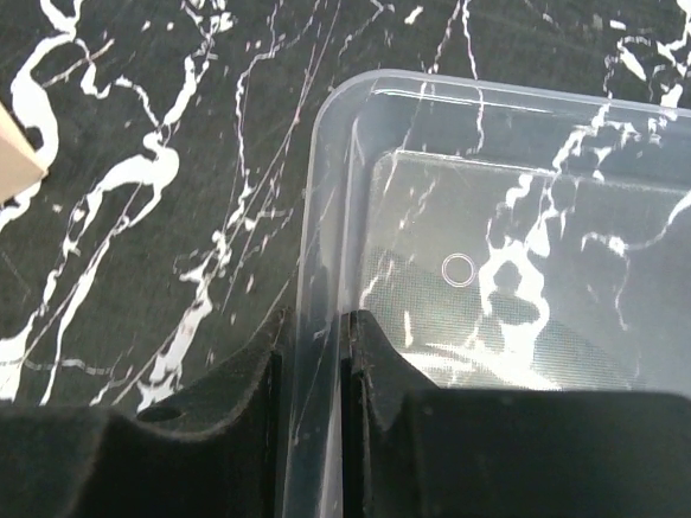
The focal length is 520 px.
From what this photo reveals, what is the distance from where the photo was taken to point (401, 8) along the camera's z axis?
0.615ft

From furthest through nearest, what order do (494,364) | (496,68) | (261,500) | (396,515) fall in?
(496,68)
(494,364)
(261,500)
(396,515)

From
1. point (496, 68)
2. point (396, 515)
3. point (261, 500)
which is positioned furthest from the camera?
point (496, 68)

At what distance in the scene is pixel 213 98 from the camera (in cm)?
17.6

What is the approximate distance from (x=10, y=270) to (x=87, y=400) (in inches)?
1.88

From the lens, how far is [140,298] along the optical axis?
16.1 cm

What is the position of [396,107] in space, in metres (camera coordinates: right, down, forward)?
(0.017, -0.050, 0.169)

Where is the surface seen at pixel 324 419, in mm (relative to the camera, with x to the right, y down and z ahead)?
(-7, 49, 157)

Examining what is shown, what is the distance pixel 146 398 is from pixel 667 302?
0.17m

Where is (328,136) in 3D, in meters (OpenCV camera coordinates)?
(-0.006, -0.041, 0.173)

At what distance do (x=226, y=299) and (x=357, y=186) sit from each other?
0.06 meters

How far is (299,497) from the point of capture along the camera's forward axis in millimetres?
152

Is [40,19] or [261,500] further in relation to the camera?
[40,19]

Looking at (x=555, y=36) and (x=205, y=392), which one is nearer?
(x=205, y=392)

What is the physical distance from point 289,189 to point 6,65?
4.18 inches

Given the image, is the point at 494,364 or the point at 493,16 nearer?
the point at 494,364

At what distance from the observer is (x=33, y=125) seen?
0.17 m

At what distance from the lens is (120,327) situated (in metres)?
0.16

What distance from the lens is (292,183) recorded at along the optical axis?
0.562ft

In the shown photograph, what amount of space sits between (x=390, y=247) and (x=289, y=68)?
0.07m

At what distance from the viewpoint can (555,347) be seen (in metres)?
0.17

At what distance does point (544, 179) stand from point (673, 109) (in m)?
0.06

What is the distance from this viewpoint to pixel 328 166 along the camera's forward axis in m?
0.17
